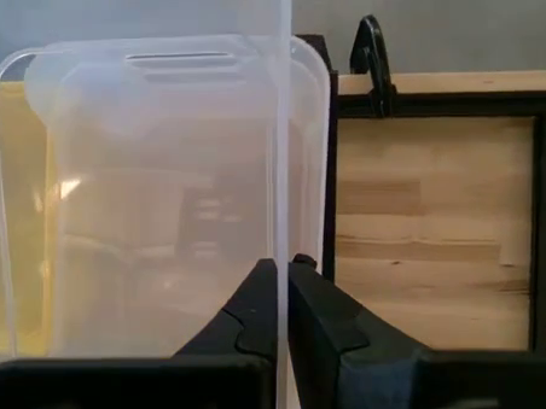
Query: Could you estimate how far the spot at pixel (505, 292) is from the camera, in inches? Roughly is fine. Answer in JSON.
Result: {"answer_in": 15}
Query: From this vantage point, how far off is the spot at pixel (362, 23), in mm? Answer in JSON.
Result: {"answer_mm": 375}
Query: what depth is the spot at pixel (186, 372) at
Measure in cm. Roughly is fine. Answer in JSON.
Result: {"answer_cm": 3}
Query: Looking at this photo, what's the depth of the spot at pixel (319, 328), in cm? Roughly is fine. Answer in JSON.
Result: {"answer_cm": 7}
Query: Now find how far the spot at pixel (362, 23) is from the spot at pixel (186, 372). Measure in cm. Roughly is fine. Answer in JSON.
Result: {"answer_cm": 40}
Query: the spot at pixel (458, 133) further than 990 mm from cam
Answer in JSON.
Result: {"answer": false}
